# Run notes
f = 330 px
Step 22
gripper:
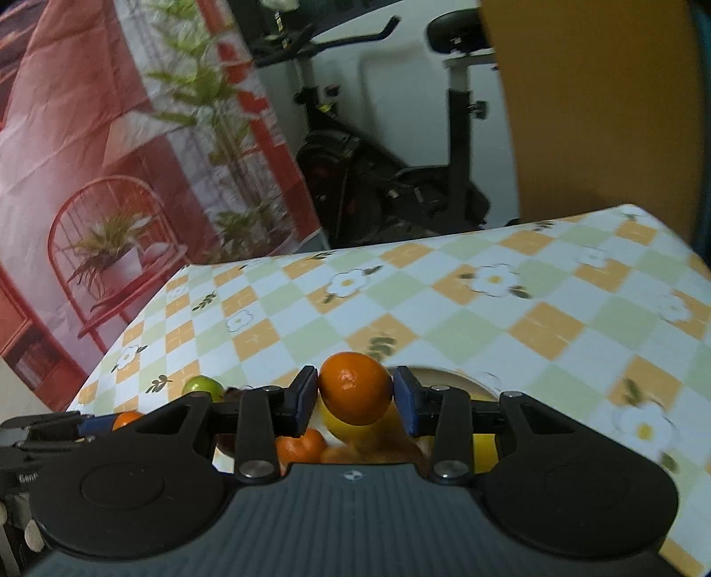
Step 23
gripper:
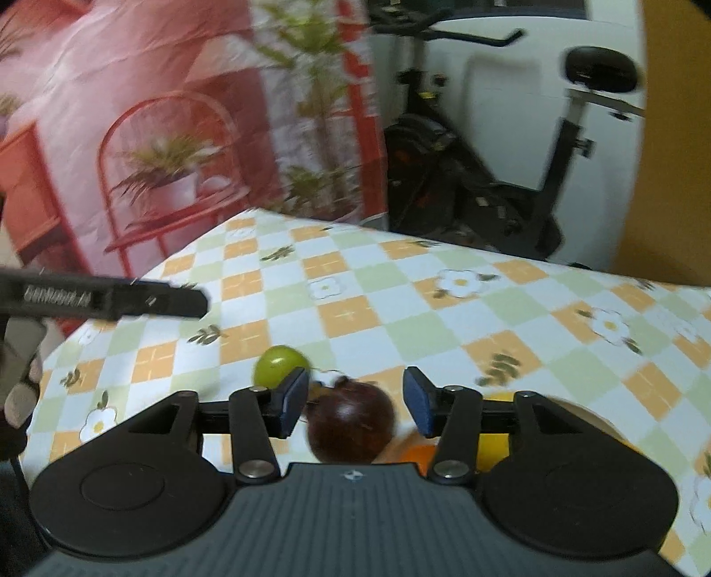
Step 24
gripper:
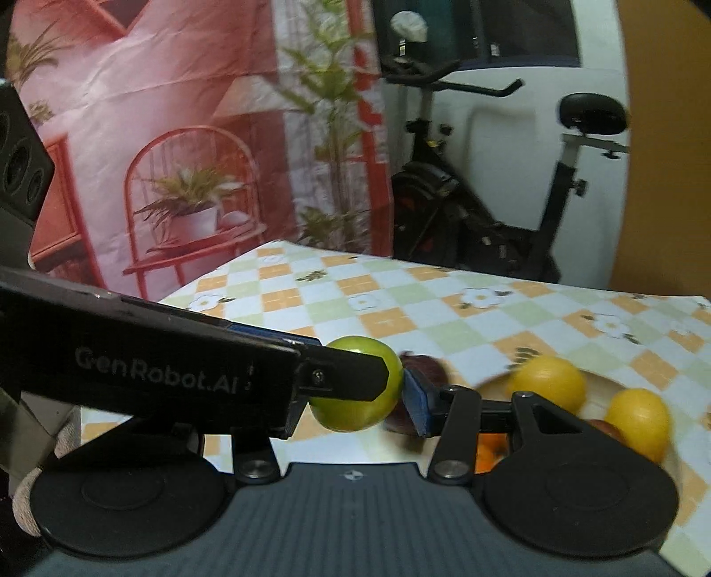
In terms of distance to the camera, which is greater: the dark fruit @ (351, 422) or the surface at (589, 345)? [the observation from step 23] The surface at (589, 345).
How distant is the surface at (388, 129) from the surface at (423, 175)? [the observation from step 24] Roughly 0.44 metres.
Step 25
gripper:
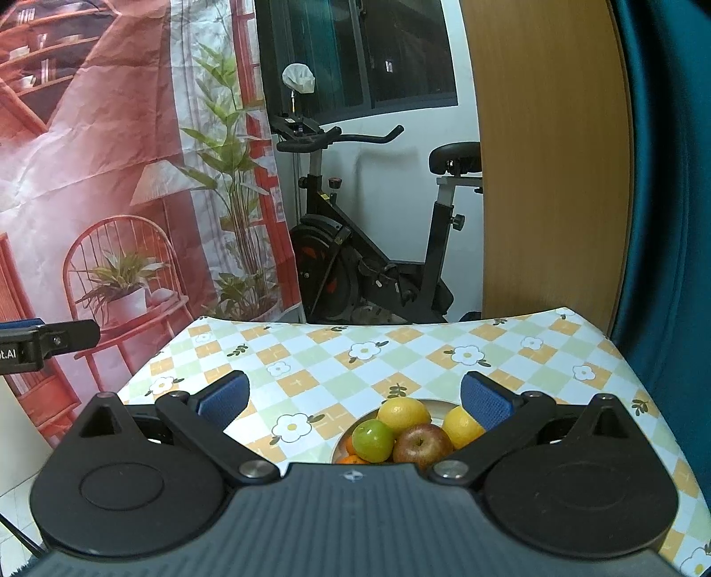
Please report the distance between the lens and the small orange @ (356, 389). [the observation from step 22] Roughly 0.13 metres.
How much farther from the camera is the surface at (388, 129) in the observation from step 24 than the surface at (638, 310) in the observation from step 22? 1.22 metres.
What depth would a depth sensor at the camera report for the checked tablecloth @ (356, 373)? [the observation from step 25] Roughly 0.53 metres.
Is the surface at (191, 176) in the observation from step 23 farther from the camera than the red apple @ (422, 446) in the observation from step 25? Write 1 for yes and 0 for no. 1
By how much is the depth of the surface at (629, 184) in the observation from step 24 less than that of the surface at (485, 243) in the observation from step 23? 0.69 metres.
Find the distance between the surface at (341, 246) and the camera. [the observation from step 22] Roughly 1.45 metres.
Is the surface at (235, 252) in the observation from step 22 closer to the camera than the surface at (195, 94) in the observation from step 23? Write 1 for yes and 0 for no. 0
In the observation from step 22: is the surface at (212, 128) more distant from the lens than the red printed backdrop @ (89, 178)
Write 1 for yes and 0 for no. 1
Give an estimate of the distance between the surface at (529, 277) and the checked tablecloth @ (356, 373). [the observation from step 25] Roughly 0.42 metres.
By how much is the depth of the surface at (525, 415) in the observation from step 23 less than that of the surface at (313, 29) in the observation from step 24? 0.76 metres.
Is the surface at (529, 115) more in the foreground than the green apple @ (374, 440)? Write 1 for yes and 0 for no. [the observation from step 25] 0
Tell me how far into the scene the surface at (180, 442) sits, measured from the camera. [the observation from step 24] Roughly 0.06 metres.
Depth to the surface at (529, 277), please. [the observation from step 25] Roughly 0.64 metres.
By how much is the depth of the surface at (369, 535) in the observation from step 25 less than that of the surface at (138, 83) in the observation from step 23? 0.55 metres.
